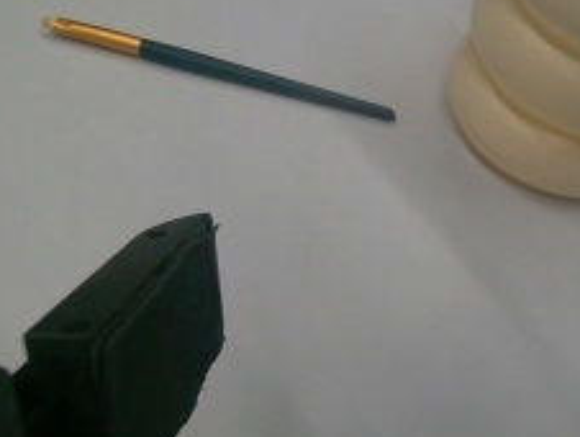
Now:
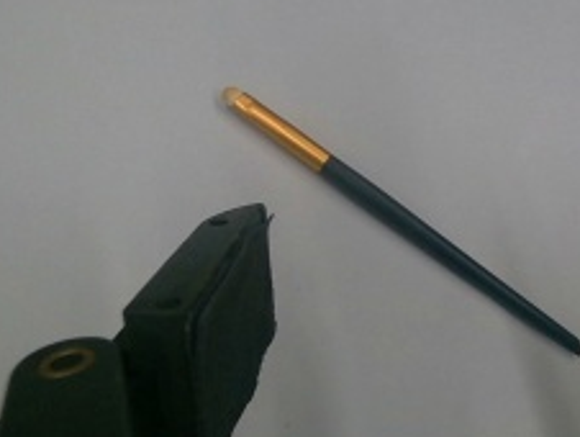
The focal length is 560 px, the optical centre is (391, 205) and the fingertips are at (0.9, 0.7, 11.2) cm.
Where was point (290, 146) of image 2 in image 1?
[107, 40]
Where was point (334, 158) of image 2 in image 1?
[146, 40]
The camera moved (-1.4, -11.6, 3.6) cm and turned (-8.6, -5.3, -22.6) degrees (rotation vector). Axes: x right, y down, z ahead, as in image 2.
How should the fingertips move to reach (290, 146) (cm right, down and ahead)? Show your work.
In image 1: (107, 40)
Lens distortion: small
With the camera's turn undone = (107, 40) rotated by (8.6, 5.3, 22.6) degrees = (254, -139)
Shift in y = -139 − 146 = -285 px
Pixels from centre = -139 − 205 = -344 px
Depth = (focal length × move down − pixels from centre × move ahead) ÷ shift = (560 × (-11.6) − (-344) × 3.6) ÷ (-285) = (-6496 − (-1238.4)) ÷ (-285) = -5257.6 ÷ (-285) = 18.4 cm
Right of the camera = (x − centre x) × depth ÷ focal length = (290 − 391) × 18.4 ÷ 560 = -3.3 cm
Down from the camera = (y − centre y) × depth ÷ focal length = (146 − 205) × 18.4 ÷ 560 = -1.9 cm
Offset = (right, down, depth) − fingertips = (-3.3, -1.9, 18.4) − (0.9, 0.7, 11.2) = (-4.2, -2.6, 7.2) cm
Between the fingers? no
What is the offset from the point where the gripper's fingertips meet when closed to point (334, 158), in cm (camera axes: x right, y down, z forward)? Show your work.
In image 1: (146, 40)
Lens distortion: small
With the camera's turn undone = (146, 40) rotated by (8.6, 5.3, 22.6) degrees = (291, -124)
Shift in y = -124 − 158 = -282 px
Pixels from centre = -124 − 205 = -329 px
Depth = (focal length × move down − pixels from centre × move ahead) ÷ shift = (560 × (-11.6) − (-329) × 3.6) ÷ (-282) = (-6496 − (-1184.4)) ÷ (-282) = -5311.6 ÷ (-282) = 18.8 cm
Right of the camera = (x − centre x) × depth ÷ focal length = (334 − 391) × 18.8 ÷ 560 = -1.9 cm
Down from the camera = (y − centre y) × depth ÷ focal length = (158 − 205) × 18.8 ÷ 560 = -1.6 cm
Offset = (right, down, depth) − fingertips = (-1.9, -1.6, 18.8) − (0.9, 0.7, 11.2) = (-2.8, -2.3, 7.6) cm
Between the fingers? no
